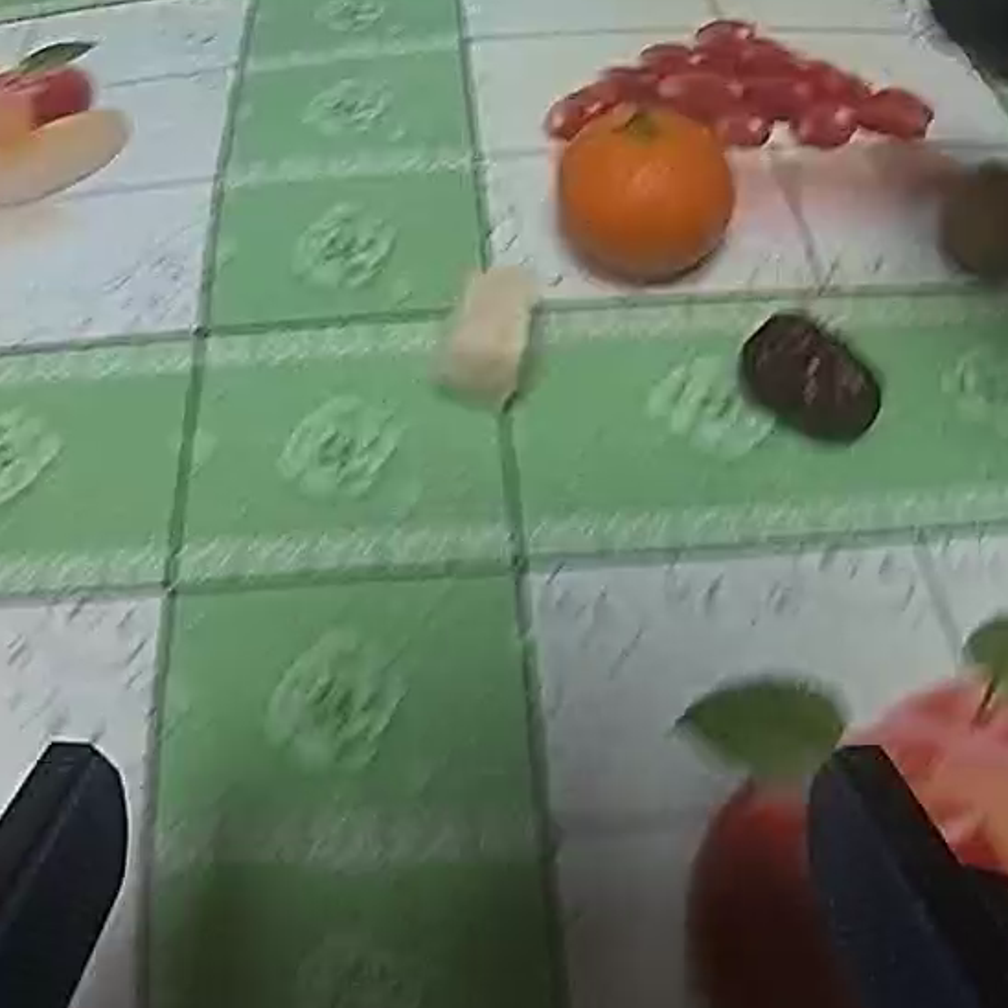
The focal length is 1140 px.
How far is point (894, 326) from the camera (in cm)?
21.4
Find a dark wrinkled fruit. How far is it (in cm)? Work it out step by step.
Location: (801, 372)
Opposite edges: (753, 335), (869, 428)
Size in pixels = √((869 − 753)² + (428 − 335)²) = 149 px
Physical size ≈ 2.7 cm
Depth = focal length × physical size / size in pixels = 1140 × 2.7 / 149 = 20.7 cm
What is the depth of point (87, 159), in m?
0.260
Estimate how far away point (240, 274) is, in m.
0.230
